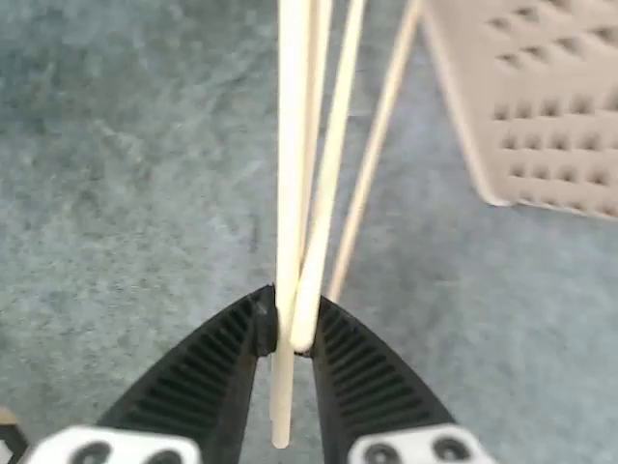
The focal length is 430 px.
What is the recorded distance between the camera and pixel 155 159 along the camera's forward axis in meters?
0.203

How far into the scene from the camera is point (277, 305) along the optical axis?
0.410 feet

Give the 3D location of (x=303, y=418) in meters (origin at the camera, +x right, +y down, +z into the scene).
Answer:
(-0.009, 0.106, 0.251)

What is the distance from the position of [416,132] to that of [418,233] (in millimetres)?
56

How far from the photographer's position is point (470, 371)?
279 millimetres

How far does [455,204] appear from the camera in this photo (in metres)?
0.254

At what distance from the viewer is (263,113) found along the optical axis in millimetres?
213

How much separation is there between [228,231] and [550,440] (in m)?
0.274

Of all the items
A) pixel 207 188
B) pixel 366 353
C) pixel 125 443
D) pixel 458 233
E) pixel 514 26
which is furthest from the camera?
pixel 458 233

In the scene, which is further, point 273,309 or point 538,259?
point 538,259

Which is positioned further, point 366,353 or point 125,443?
point 366,353

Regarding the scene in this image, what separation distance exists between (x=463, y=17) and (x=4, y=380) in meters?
0.268

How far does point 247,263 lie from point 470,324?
146mm

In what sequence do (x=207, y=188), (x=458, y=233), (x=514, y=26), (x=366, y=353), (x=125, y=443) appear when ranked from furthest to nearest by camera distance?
(x=458, y=233), (x=207, y=188), (x=514, y=26), (x=366, y=353), (x=125, y=443)

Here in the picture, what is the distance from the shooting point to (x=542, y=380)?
299 millimetres

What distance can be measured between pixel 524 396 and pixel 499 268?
97 millimetres

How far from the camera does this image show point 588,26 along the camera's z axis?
0.477 feet

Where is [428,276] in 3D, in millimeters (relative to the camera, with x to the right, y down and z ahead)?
(65, 26, 258)

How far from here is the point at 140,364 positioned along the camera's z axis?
0.717 feet

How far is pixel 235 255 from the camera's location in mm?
223

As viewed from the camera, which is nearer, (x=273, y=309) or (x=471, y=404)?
(x=273, y=309)

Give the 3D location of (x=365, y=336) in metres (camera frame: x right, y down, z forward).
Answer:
(0.012, 0.026, 0.109)

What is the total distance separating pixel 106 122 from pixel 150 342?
10.7 cm
